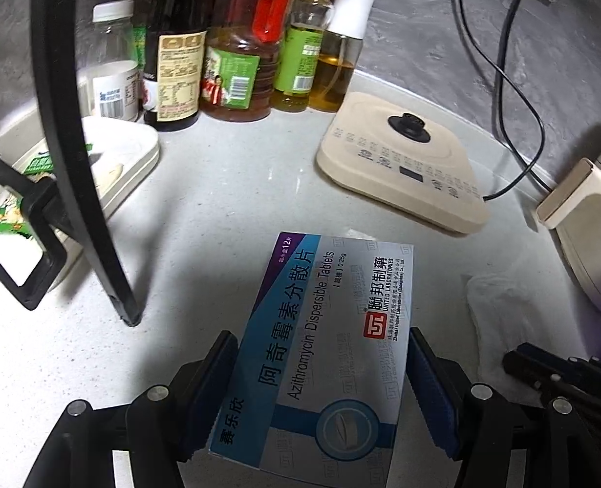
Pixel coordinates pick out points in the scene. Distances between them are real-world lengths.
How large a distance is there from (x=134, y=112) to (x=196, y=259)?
0.199 m

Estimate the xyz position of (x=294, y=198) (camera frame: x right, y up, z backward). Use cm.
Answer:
(-0.5, 3.6, -23.7)

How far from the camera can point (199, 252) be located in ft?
0.601

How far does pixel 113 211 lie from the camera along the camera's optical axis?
0.187m

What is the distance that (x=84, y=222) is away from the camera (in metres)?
0.082

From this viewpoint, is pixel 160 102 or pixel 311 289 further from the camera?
pixel 160 102

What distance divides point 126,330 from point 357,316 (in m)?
0.121

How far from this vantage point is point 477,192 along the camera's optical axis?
271 millimetres

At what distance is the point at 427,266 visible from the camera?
221 millimetres

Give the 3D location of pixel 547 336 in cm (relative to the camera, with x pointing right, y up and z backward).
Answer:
(22.9, -8.4, -20.0)

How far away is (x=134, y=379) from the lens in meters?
0.123

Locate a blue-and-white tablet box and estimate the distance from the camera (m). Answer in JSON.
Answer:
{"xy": [324, 360], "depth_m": 0.104}

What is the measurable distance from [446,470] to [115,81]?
0.393 metres

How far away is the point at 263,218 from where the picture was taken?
8.46 inches

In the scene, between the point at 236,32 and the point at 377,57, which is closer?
the point at 236,32

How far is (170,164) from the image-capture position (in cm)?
23.4

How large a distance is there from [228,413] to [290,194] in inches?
6.99

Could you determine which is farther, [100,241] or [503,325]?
[503,325]
